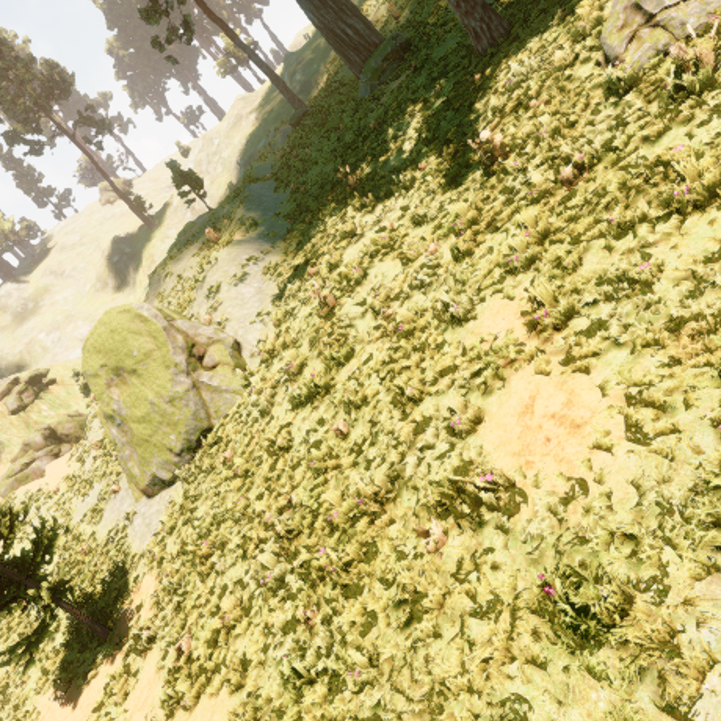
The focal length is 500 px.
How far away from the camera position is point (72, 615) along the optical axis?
40.5 feet

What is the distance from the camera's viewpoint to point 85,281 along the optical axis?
2071 inches

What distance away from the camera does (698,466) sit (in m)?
4.51

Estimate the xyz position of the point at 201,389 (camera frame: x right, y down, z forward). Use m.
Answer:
(-4.66, 0.85, 14.09)

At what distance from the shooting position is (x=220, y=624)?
873 centimetres

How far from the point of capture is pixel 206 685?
8137 mm

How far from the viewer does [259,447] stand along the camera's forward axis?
11.5 metres

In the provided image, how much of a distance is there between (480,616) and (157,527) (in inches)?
449

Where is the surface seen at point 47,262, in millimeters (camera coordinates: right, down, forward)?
(-39681, -12381, 59532)

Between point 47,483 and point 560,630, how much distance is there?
24.1 meters

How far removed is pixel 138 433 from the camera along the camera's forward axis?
47.2 ft

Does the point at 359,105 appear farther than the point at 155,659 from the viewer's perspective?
Yes

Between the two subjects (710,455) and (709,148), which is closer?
(710,455)

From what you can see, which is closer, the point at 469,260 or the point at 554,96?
the point at 469,260

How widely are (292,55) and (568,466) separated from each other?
4482 centimetres

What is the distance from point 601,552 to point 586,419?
1.43 meters

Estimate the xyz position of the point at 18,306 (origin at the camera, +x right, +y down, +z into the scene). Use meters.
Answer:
(-40.26, -6.33, 54.75)

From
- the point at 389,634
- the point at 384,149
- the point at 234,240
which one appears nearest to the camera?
the point at 389,634

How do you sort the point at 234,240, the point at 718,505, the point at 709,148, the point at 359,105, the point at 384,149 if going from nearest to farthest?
the point at 718,505 < the point at 709,148 < the point at 384,149 < the point at 234,240 < the point at 359,105

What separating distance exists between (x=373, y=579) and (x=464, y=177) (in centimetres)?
889

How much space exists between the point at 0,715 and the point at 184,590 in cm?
910

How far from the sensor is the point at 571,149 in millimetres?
9060

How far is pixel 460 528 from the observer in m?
5.62
